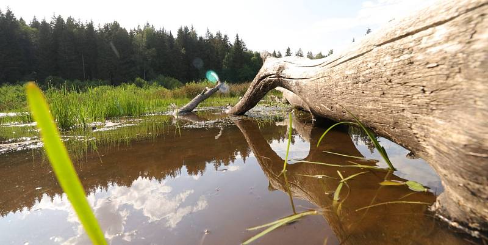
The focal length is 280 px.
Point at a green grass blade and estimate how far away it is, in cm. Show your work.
Pixel: (344, 165)
Endpoints: (297, 161), (387, 168)
Span in the image = √((387 - 297)² + (168 - 161)²) = 90 px
Physical span ≈ 30.8 cm
Depth = focal length × physical span / span in the image = 280 × 30.8 / 90 = 95.8 cm
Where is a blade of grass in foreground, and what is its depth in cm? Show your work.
Pixel: (288, 143)
Endpoints: (284, 171), (291, 112)
Span in the image = √((291 - 284)² + (171 - 112)²) = 59 px
Physical span ≈ 18.0 cm
Depth = focal length × physical span / span in the image = 280 × 18.0 / 59 = 85.4 cm
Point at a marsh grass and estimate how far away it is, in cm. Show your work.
Pixel: (367, 132)
Endpoints: (337, 123), (395, 168)
Span in the image = √((395 - 337)² + (168 - 123)²) = 73 px
Physical span ≈ 24.6 cm
Depth = focal length × physical span / span in the image = 280 × 24.6 / 73 = 94.4 cm
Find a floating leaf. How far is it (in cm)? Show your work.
Pixel: (392, 203)
Endpoints: (355, 209), (430, 203)
Span in the image = √((430 - 355)² + (209 - 203)²) = 75 px
Physical span ≈ 18.9 cm
Depth = focal length × physical span / span in the image = 280 × 18.9 / 75 = 70.6 cm
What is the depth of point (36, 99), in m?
0.259
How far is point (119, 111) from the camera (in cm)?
316.1
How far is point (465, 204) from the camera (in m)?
0.628
